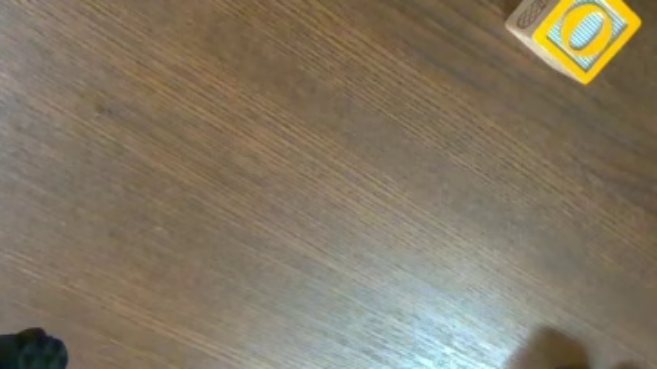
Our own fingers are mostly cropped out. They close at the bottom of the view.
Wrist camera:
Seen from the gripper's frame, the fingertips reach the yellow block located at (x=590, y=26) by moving 86 millimetres to the right, 19 millimetres up and 141 millimetres forward.
